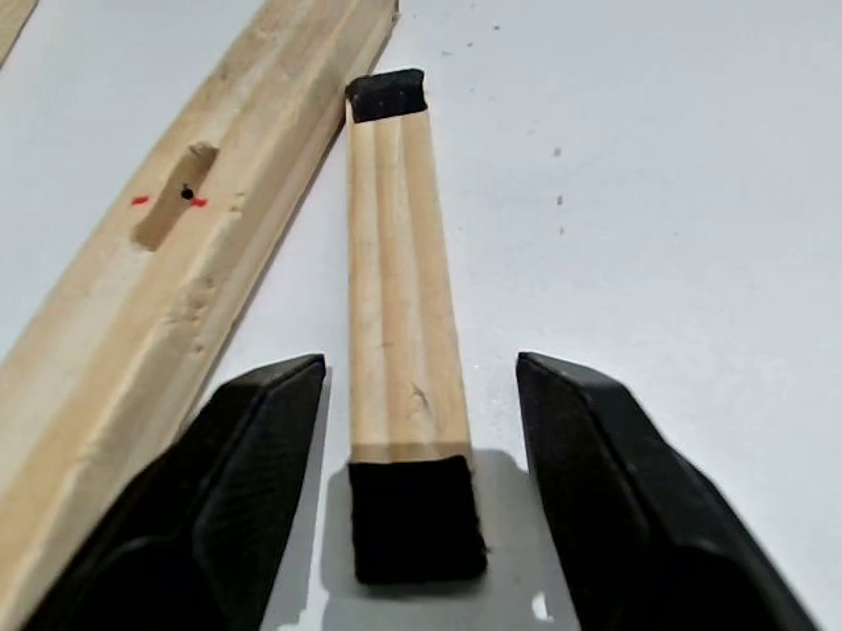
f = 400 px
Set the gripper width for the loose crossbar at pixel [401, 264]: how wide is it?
About 2.5 centimeters, judging by the image.
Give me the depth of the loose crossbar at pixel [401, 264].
It's 10.0 centimeters away.
